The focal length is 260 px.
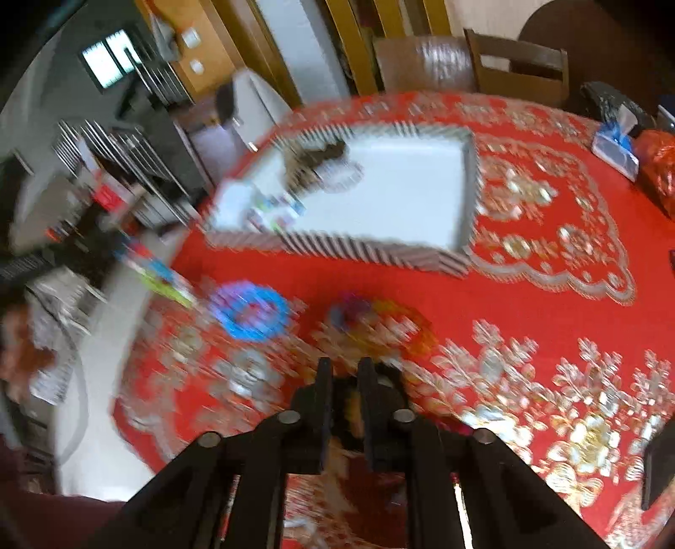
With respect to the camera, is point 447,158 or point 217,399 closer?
point 217,399

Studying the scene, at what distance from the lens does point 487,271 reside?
0.670 feet

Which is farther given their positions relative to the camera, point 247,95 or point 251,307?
point 247,95

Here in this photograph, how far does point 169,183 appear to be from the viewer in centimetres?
177.6

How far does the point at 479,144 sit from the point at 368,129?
17.0cm

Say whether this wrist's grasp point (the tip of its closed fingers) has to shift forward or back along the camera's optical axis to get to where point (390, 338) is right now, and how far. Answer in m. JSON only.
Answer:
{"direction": "forward", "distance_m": 0.073}

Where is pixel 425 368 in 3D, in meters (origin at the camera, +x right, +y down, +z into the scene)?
(0.064, 0.051, 0.183)

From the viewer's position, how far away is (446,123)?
13.68 inches

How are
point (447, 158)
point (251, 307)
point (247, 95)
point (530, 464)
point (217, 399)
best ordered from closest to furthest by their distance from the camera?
1. point (530, 464)
2. point (217, 399)
3. point (251, 307)
4. point (447, 158)
5. point (247, 95)

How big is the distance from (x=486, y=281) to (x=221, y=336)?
0.263 meters

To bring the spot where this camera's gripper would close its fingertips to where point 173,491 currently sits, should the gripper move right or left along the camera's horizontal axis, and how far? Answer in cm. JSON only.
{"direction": "left", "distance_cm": 4.5}

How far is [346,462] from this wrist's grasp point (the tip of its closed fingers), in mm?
89

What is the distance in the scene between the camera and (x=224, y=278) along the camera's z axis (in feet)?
0.966

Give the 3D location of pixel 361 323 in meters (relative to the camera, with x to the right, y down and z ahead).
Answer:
(0.018, 0.020, 0.216)

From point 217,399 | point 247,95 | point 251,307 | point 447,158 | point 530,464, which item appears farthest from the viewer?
point 247,95

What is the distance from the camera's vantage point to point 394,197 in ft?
0.904

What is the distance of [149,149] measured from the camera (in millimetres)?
1412

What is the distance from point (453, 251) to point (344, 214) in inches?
5.64

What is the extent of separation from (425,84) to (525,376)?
40.34 inches

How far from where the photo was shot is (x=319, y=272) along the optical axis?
0.835 feet

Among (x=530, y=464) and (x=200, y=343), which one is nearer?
(x=530, y=464)

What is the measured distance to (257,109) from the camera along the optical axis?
2.302ft

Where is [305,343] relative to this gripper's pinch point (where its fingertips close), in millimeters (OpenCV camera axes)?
(-31, 1, 92)

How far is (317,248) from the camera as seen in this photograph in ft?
0.827

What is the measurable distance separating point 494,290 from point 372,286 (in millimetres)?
109

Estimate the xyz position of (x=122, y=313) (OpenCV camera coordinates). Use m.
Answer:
(-1.896, 0.123, 1.686)

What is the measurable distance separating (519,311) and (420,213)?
0.141 m
